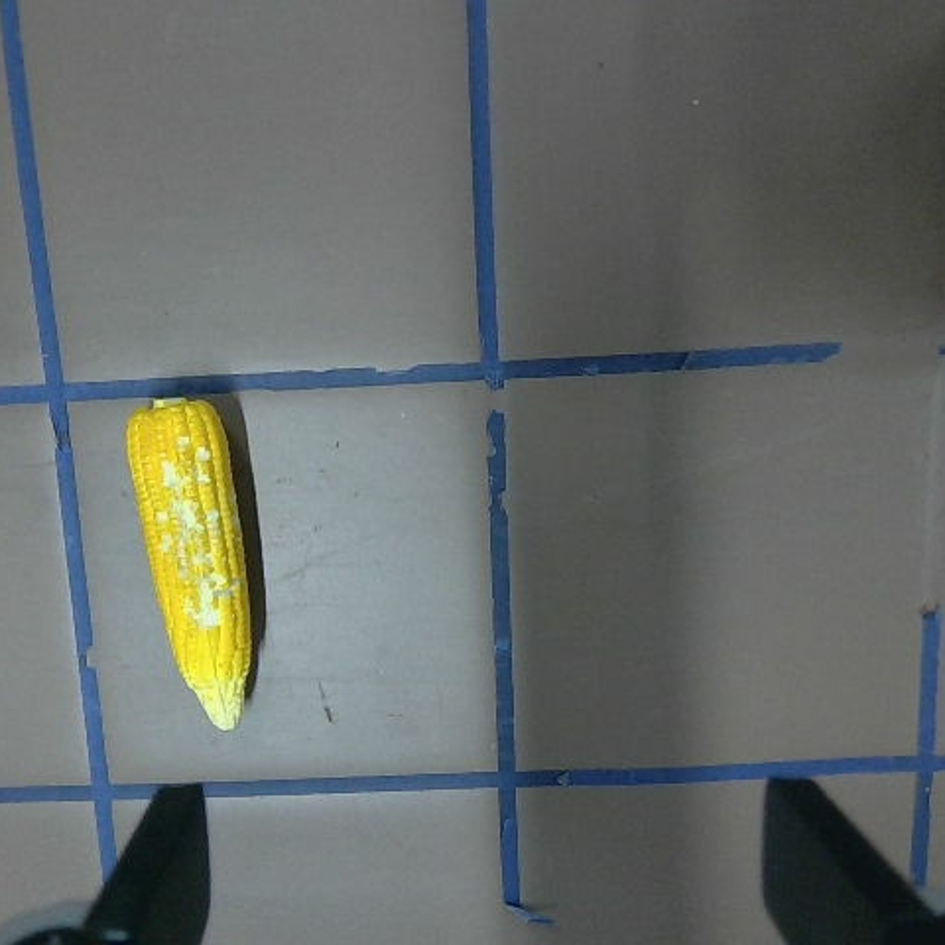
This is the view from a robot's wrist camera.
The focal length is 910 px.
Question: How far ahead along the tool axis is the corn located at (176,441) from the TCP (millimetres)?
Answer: about 299 mm

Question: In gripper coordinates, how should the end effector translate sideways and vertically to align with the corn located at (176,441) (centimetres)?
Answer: left 12.9 cm / up 4.1 cm

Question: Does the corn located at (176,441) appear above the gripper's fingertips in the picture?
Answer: yes

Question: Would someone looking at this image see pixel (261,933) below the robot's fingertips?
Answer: yes

